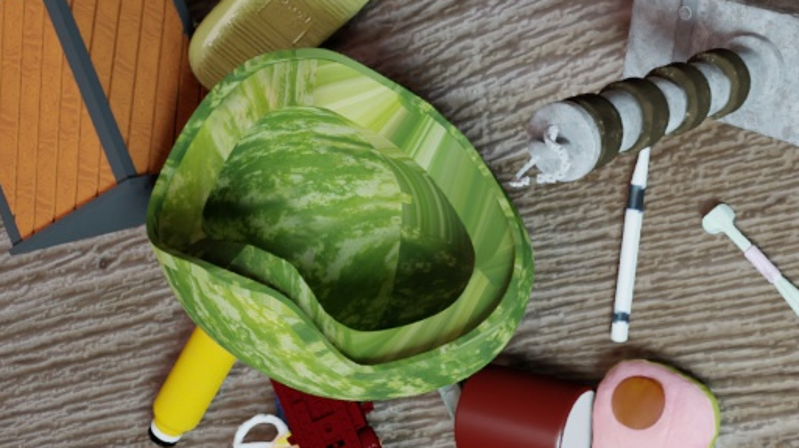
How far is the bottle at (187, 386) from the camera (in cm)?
121.9
